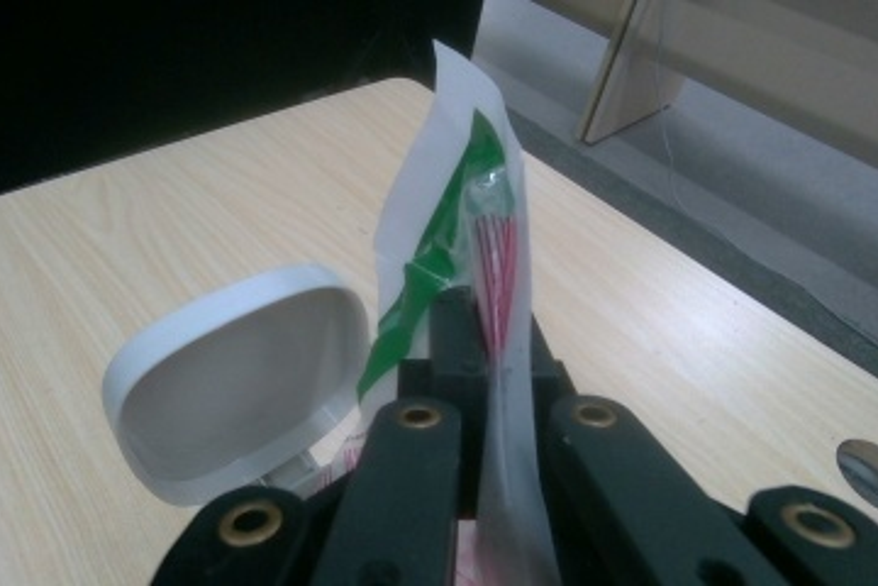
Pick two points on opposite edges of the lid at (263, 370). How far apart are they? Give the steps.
Actual size ≈ 7.3 cm
Opposite edges: (118, 443), (365, 320)
Size in pixels = √((365 - 118)² + (443 - 320)²) = 276 px
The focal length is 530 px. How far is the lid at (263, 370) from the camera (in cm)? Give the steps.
Distance = focal length × actual size / size in pixels = 530 × 7.3 / 276 = 14.0 cm
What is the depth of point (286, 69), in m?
1.031
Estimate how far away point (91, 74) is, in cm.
73.8
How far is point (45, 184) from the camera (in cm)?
40.8
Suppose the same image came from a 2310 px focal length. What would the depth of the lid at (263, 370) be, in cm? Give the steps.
Distance = focal length × actual size / size in pixels = 2310 × 7.3 / 276 = 61.1 cm
